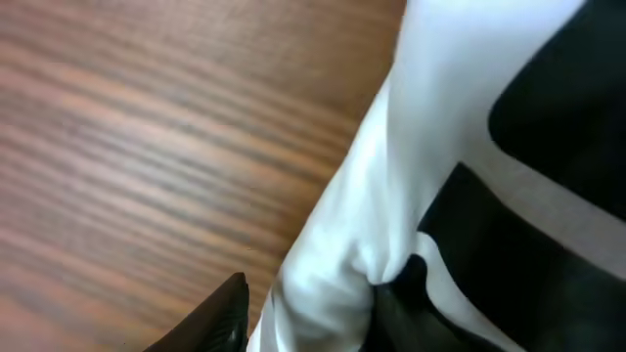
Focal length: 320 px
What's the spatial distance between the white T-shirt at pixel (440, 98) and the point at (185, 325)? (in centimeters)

7.7

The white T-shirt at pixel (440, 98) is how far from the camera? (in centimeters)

7.8

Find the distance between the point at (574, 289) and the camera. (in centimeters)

7.9

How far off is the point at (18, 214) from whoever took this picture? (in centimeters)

11.8

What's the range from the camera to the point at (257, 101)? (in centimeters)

8.9

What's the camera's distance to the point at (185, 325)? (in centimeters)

6.3

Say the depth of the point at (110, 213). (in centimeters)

11.2

